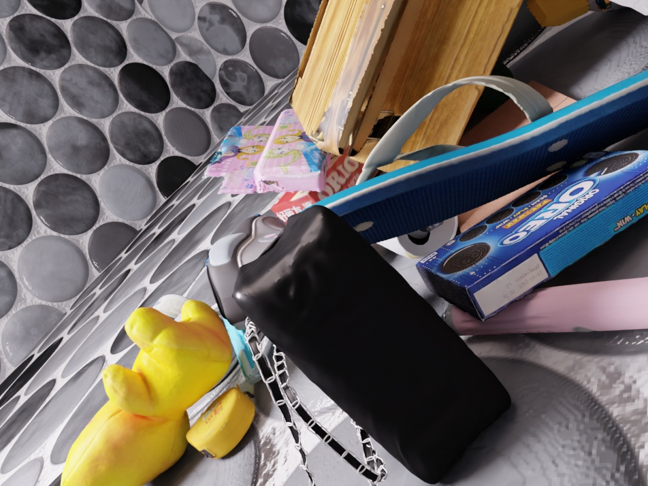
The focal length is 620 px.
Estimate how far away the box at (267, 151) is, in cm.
80.8
